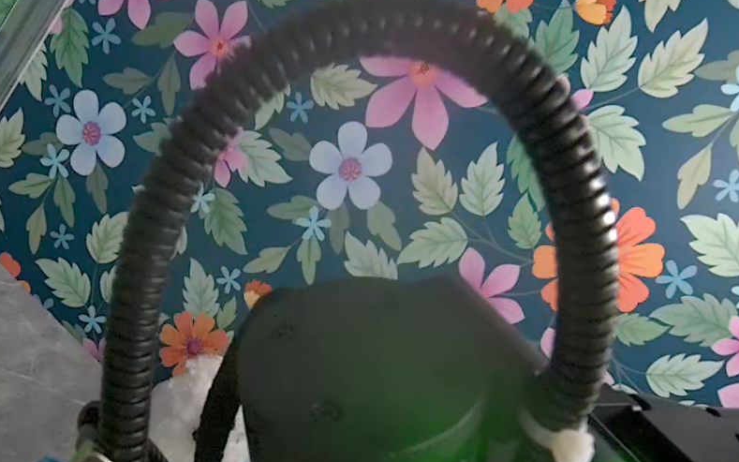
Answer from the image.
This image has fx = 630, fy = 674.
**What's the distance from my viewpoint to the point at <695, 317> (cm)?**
About 74.4cm.

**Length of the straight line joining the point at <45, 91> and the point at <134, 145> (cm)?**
About 12.2cm.

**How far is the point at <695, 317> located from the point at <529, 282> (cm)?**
About 16.9cm.

